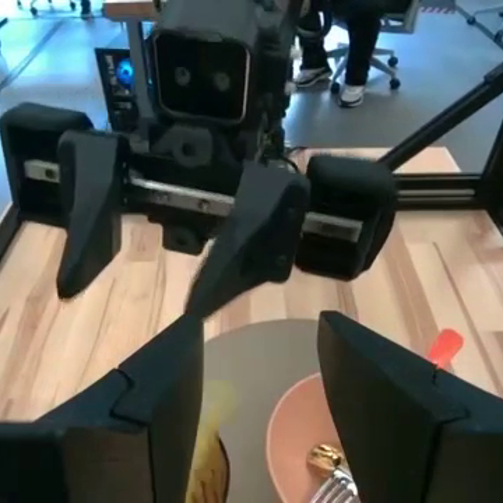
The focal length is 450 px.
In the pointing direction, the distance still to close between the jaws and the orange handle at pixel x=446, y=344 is 9.4 inches.
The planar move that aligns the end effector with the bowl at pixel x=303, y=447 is 2.5 inches to the right and 9.7 inches down.
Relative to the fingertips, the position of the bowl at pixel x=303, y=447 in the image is lower.
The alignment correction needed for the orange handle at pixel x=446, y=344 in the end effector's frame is 7.1 inches to the right and 5.8 inches down.
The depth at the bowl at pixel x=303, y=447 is 16.1 inches.
